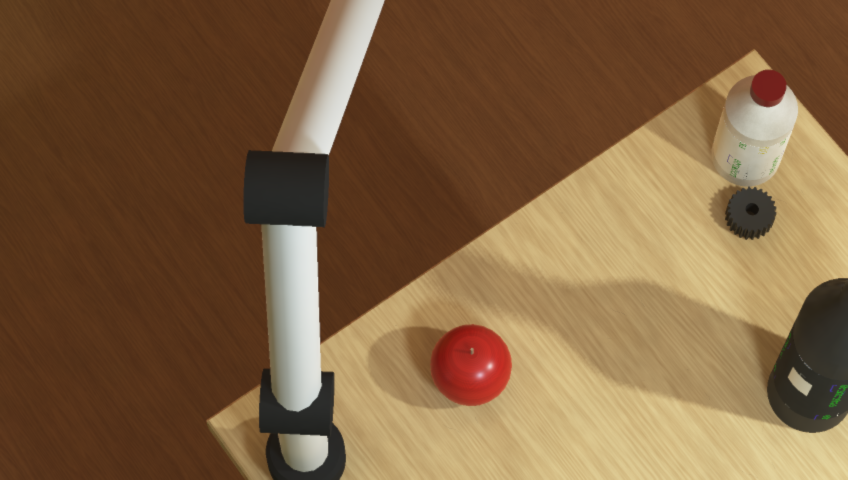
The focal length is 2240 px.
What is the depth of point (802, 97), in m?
3.016
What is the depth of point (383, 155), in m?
2.983
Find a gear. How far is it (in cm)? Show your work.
Pixel: (747, 221)
Edge pixels: (727, 205), (773, 221)
Size in pixels = √((773 − 727)² + (221 − 205)²) = 49 px
True size ≈ 4.4 cm
Distance from the camera = focal length × true size ÷ size in pixels = 2240 × 4.4 ÷ 49 = 201.1 cm
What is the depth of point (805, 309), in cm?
181.1
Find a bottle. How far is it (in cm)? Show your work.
Pixel: (754, 129)
Edge pixels: (721, 116), (788, 138)
Size in pixels = √((788 − 721)² + (138 − 116)²) = 71 px
True size ≈ 6.2 cm
Distance from the camera = focal length × true size ÷ size in pixels = 2240 × 6.2 ÷ 71 = 195.6 cm
